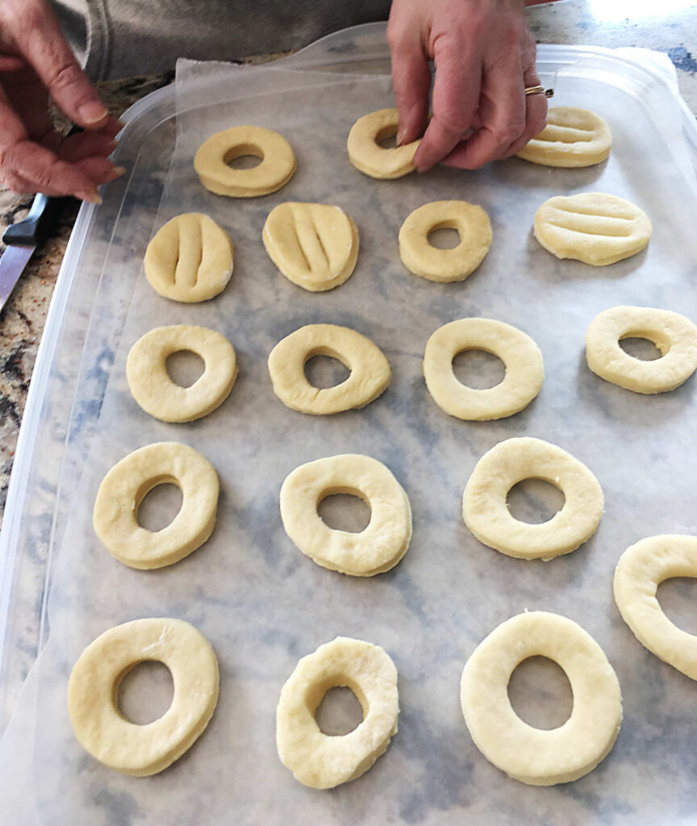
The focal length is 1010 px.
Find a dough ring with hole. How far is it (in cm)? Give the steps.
Position in the image: (523, 736)
Endpoints: (511, 618), (569, 782)
Size in the image = sqrt((569 - 511)**2 + (782 - 618)**2) = 174 px
Actual size ~ 8.1 cm
Depth = focal length * actual size / size in the image = 1010 * 8.1 / 174 = 47.0 cm
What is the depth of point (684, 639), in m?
0.48
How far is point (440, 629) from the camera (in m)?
0.50
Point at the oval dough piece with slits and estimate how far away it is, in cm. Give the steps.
Position in the image: (592, 228)
Endpoints: (534, 224), (650, 232)
Size in the image = sqrt((650 - 534)**2 + (232 - 224)**2) = 116 px
Actual size ~ 7.0 cm
Depth = focal length * actual size / size in the image = 1010 * 7.0 / 116 = 60.9 cm
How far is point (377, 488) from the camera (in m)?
0.53
